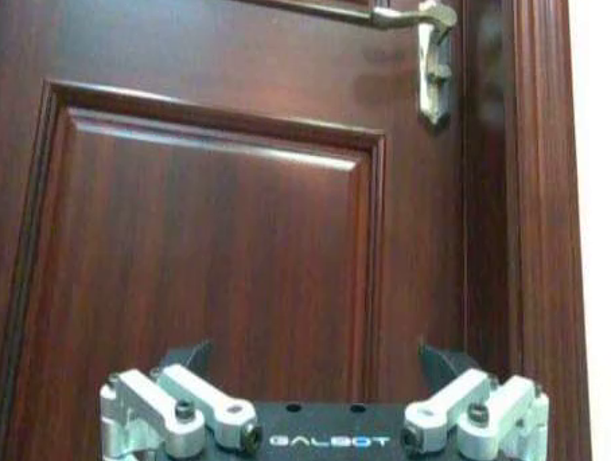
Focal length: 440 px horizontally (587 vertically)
Measure how far the point at [408, 190] and the door at [221, 219] are from each other. Answer: 25.2 centimeters
From this vantage point, how far off is the point at [401, 282]? Answer: 58.5 centimeters
So how far away from us is the point at [346, 372] in this picture? Answer: 56.1 centimeters
Give the range difference of the point at [268, 153] relative to the point at [455, 411]. Answer: 44.0 centimeters
